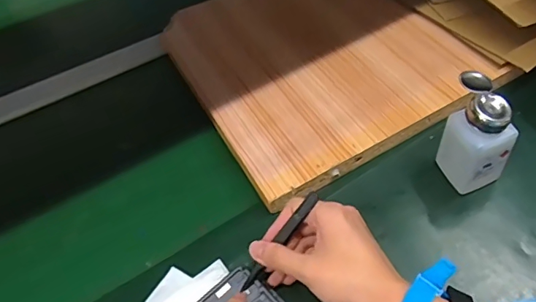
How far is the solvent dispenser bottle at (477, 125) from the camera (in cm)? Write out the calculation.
Opposite edges: (490, 79), (458, 193)
True size ≈ 11.9 cm
Apparent size = √((490 - 458)² + (193 - 79)²) = 118 px
Focal length ≈ 460 px
Depth = focal length · true size / apparent size = 460 · 11.9 / 118 = 46.4 cm
